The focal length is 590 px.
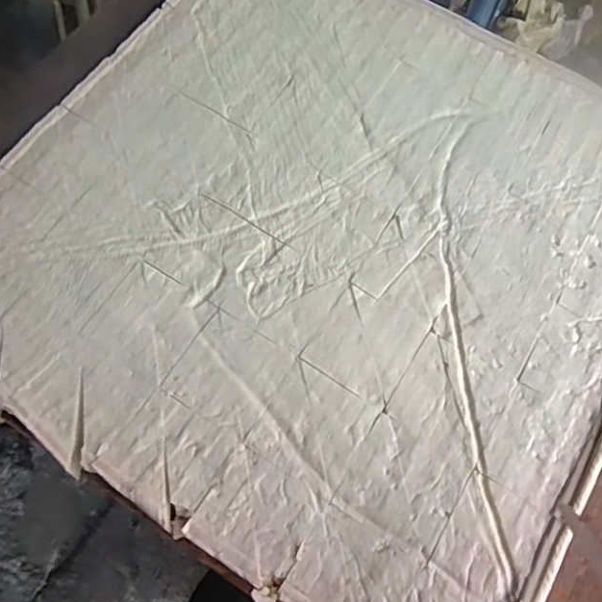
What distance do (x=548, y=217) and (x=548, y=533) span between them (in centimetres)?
23.2

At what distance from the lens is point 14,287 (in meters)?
0.421

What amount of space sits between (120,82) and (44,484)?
3.837ft

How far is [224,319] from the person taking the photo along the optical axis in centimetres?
41.6

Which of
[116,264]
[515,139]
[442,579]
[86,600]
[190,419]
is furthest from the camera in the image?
[86,600]

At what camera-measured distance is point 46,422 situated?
0.385 m

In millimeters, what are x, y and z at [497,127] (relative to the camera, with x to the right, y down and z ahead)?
(164, -143, 485)

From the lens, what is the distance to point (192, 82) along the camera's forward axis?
49.3 centimetres

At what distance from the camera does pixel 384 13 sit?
52.9cm

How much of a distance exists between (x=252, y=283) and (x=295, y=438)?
11.6cm

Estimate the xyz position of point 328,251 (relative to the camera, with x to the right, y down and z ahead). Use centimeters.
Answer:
(2.1, -3.6, 44.0)

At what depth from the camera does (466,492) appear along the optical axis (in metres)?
0.371

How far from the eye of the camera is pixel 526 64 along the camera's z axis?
1.681 ft

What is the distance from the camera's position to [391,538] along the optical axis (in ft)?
1.184

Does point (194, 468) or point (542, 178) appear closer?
point (194, 468)

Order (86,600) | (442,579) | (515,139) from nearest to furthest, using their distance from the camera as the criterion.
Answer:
(442,579) → (515,139) → (86,600)

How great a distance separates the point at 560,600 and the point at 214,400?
0.257m

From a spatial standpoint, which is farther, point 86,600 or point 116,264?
point 86,600

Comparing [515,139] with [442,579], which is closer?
[442,579]

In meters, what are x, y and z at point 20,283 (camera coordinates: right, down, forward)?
(-0.197, -0.012, 0.423)

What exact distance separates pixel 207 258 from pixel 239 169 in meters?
0.079

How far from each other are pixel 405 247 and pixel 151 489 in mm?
244

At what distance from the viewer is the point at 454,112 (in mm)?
492
